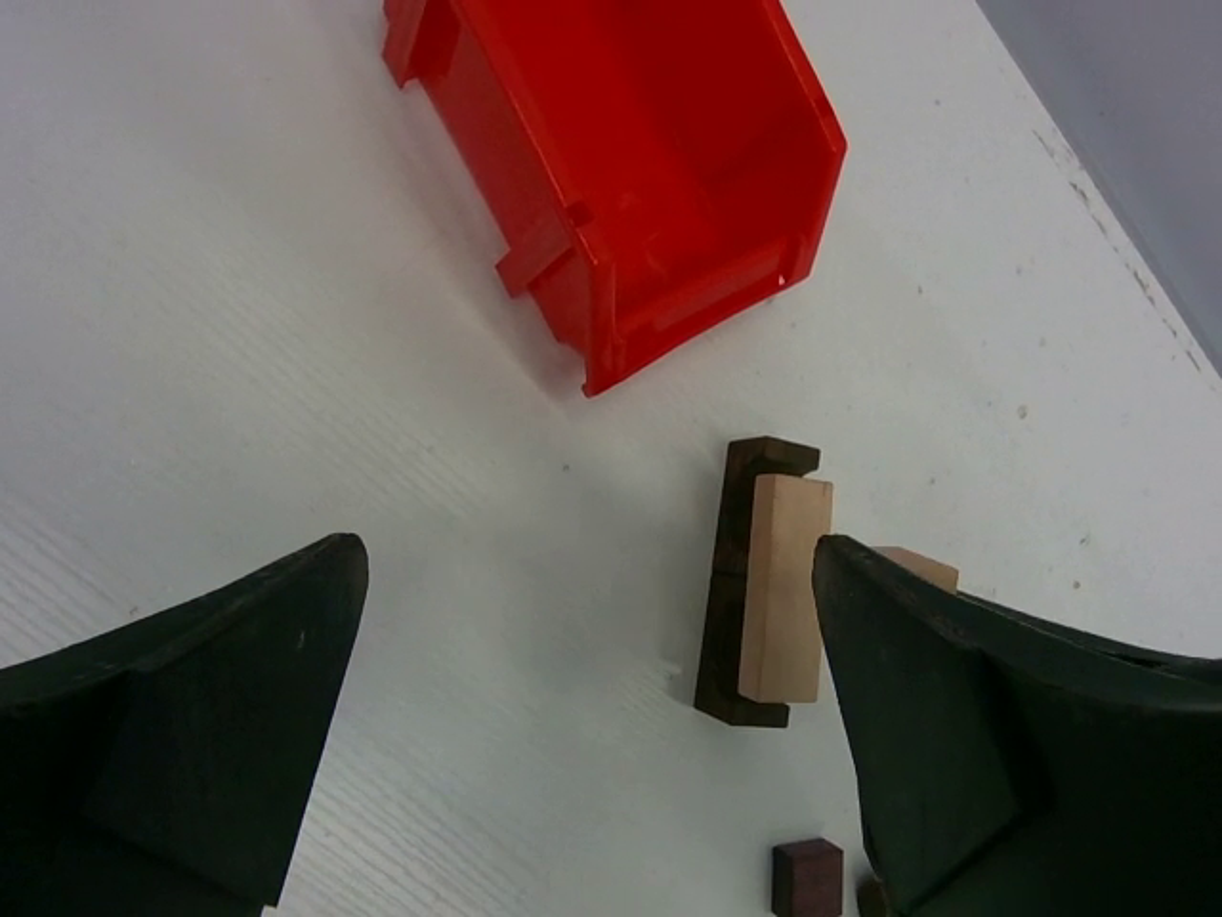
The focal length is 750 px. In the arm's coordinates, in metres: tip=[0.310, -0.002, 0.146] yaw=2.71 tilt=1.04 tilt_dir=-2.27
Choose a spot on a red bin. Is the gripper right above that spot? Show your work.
Red bin: pixel (652, 144)
Spot straight below the gripper: (439, 578)
Gap right in the picture: about 0.085 m
Gap up in the picture: about 0.191 m
Picture right, in the arm's axes = (cos(yaw), sin(yaw)) = (cos(2.71), sin(2.71)) = (-0.908, 0.418)
Picture up, in the arm's axes = (-sin(yaw), cos(yaw)) = (-0.418, -0.908)
Move = gap right * picture right + gap up * picture up = 0.085 * (-0.908, 0.418) + 0.191 * (-0.418, -0.908) = (-0.157, -0.138) m
Goal = tip + move = (0.310, -0.002) + (-0.157, -0.138) = (0.153, -0.140) m
Length of the move = sqrt((-0.157)^2 + (-0.138)^2) = 0.209 m
Lined up (within 0.02 m)? 0.209 >= 0.02, so no
